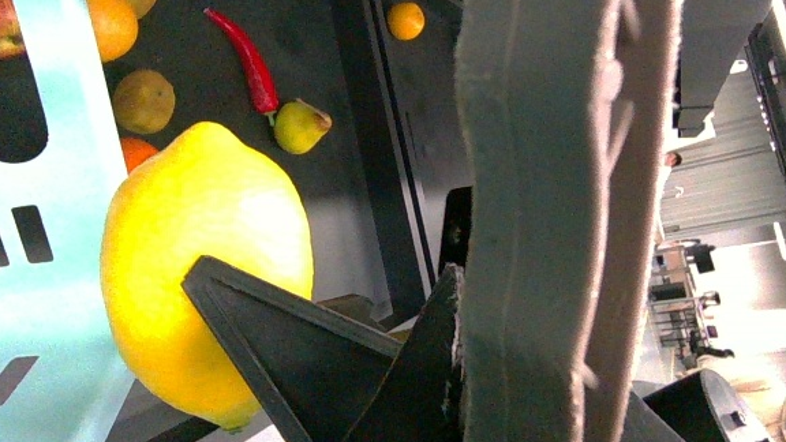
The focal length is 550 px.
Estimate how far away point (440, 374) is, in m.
0.07
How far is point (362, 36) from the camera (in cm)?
92.7
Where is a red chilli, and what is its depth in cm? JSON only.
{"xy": [261, 85], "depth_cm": 70.7}
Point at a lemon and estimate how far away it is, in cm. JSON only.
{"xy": [209, 197], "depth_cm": 13.9}
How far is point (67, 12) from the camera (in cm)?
20.9
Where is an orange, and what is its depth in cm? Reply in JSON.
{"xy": [112, 14], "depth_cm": 48.5}
